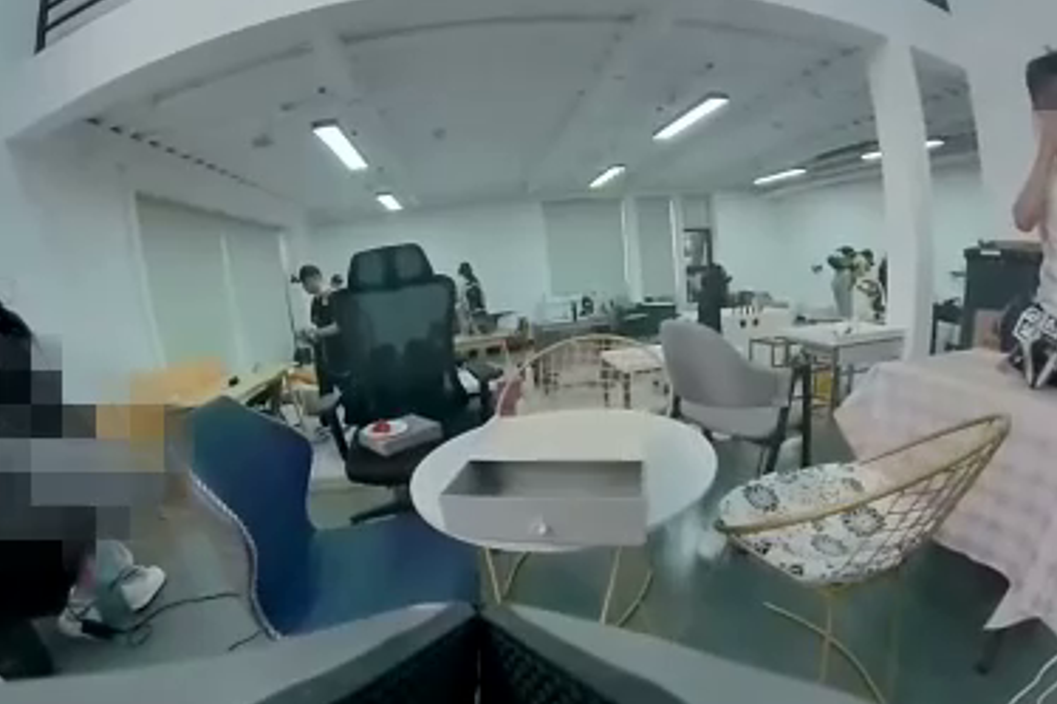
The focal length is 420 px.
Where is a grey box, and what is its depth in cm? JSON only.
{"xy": [512, 515], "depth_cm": 46.7}
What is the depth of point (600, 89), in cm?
301.9
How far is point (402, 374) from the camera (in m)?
1.721
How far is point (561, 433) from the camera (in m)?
0.617
